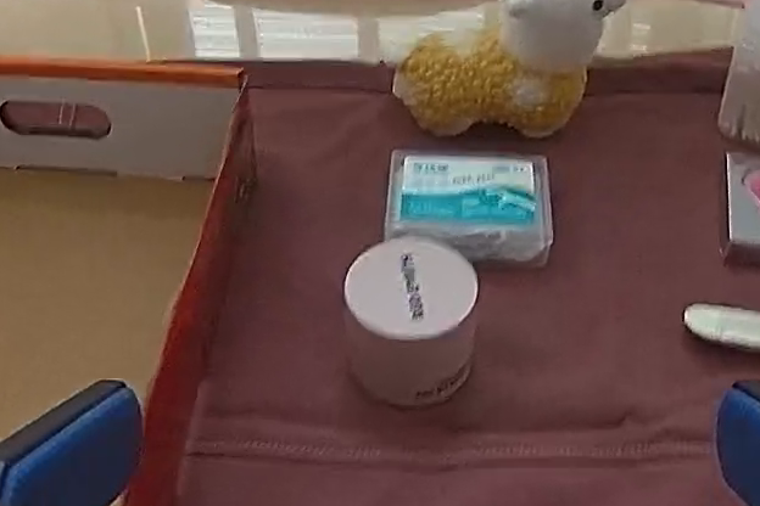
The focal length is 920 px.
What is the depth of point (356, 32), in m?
0.59
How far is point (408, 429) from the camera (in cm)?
37.4
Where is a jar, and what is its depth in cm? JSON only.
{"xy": [412, 324], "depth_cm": 35.8}
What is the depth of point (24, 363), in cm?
38.7
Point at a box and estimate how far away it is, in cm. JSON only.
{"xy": [207, 224], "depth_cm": 37.3}
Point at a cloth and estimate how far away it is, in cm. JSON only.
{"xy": [560, 504], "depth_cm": 34.8}
